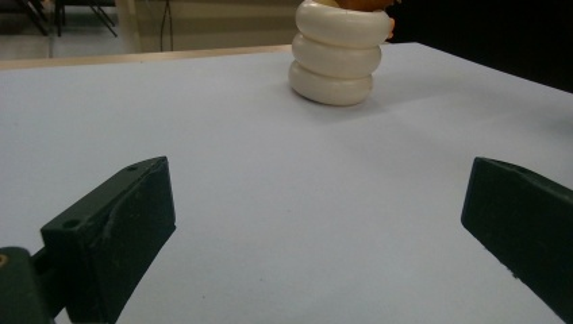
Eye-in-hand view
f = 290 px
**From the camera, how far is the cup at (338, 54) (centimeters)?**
30.3 cm from the camera.

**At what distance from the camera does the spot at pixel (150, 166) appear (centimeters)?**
Estimated at 8.3 cm.

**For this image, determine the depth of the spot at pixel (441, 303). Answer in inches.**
Looks like 6.2 in.

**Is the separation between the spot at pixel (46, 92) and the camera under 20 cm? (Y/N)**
N

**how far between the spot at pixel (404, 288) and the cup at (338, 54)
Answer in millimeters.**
I get 230 mm.

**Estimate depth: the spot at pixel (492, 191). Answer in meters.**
0.079 m, roughly.

